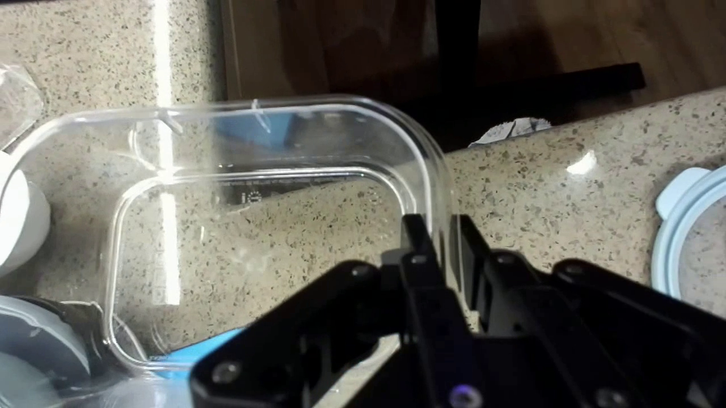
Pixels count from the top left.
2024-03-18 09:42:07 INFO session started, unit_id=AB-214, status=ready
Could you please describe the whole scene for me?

A black gripper reaches in from the bottom of the view, at the edge of a clear plastic container with rounded corners. Beneath it is a beige speckled countertop, with some white and clear items at the left and a pale blue-rimmed round object at the right. A darker area with a brown wood-like surface is visible beyond the counter at the top.

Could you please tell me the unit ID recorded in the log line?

The unit ID recorded in the log line is AB-214.

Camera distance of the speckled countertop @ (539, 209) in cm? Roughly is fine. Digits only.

32

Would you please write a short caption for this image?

A black gripper at a clear plastic container above a speckled countertop.

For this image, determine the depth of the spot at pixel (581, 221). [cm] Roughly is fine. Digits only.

31

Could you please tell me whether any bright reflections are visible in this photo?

Yes, there is a bright streak of glare on the left and a smaller bright spot on the countertop to the right.

